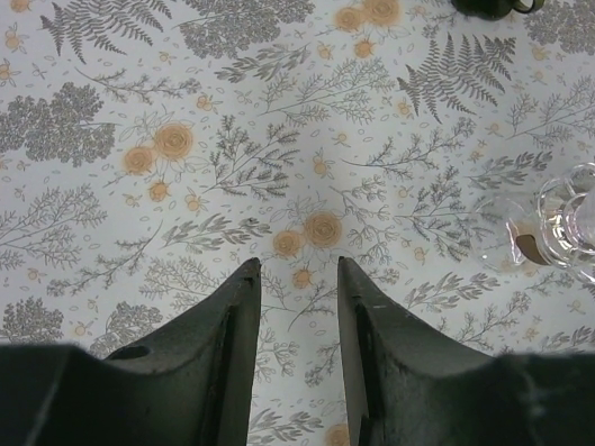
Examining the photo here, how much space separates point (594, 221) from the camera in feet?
1.047

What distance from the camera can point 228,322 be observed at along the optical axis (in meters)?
0.094

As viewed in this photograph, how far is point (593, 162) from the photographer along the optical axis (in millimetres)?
499

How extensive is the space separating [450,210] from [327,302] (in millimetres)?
167

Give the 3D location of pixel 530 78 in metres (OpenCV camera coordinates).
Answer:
(0.272, -0.170, 0.504)

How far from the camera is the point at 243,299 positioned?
10.9cm

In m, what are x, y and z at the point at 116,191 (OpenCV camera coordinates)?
(-0.185, -0.032, 0.450)

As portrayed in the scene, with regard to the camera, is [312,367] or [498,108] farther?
[498,108]

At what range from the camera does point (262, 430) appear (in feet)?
1.437

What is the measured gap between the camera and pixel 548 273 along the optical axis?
0.480 m

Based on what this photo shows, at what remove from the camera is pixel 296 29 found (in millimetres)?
485

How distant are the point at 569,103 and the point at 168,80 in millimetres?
459

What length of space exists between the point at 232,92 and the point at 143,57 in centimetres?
10.2

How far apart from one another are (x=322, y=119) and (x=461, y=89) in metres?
0.166

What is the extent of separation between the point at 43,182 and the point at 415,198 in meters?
0.387

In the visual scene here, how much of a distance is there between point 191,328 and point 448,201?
0.435m

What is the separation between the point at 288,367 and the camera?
446 millimetres

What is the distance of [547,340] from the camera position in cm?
47.2

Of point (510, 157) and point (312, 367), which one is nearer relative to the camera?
point (312, 367)

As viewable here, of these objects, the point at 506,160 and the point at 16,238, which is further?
the point at 506,160

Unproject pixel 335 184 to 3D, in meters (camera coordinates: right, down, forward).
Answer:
(0.041, -0.041, 0.470)
